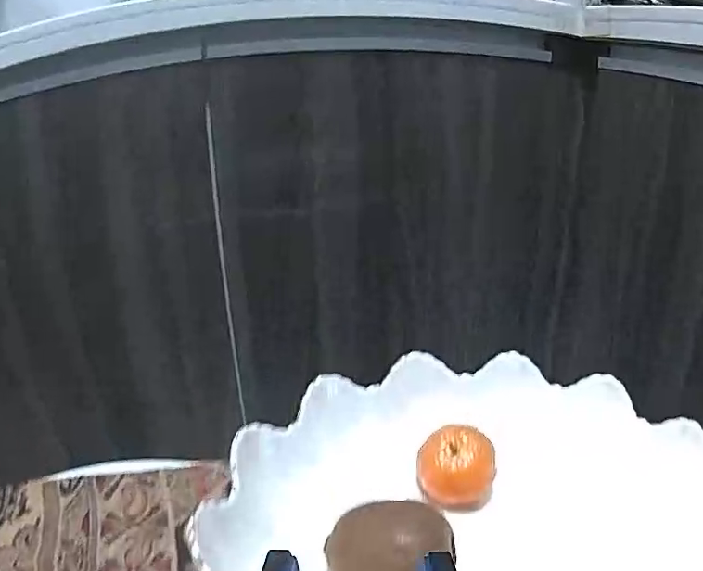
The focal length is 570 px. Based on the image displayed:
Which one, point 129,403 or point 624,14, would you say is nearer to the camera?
point 624,14

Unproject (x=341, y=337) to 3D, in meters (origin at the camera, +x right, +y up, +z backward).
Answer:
(-0.012, -0.066, -0.722)

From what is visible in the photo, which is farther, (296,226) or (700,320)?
(296,226)

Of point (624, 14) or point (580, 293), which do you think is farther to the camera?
point (580, 293)

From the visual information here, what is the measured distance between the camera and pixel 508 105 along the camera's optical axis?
0.647 metres

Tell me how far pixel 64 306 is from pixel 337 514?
48.5 cm

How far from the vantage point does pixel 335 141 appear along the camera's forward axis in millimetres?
627

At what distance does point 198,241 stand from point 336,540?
1.511 feet

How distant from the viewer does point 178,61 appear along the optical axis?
55.7cm

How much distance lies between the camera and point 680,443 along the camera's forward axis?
279mm

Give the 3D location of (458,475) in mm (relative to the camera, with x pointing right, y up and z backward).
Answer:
(60, -103, -299)

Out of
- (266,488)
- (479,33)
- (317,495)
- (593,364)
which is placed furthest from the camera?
(593,364)

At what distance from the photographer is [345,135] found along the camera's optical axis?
627 mm

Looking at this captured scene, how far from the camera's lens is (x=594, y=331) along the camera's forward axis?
0.674 metres

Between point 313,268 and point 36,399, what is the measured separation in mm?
400

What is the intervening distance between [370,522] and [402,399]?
108 mm

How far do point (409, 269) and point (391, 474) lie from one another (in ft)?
1.331

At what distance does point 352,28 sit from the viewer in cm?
58.2

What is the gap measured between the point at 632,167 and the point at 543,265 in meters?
0.206

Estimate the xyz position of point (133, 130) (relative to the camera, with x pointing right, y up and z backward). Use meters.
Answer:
(-0.231, 0.178, -0.574)

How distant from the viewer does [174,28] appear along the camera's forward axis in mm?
528

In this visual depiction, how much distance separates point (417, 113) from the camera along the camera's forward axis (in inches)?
24.88

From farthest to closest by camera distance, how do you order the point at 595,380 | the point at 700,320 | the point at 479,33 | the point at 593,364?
the point at 593,364, the point at 479,33, the point at 700,320, the point at 595,380
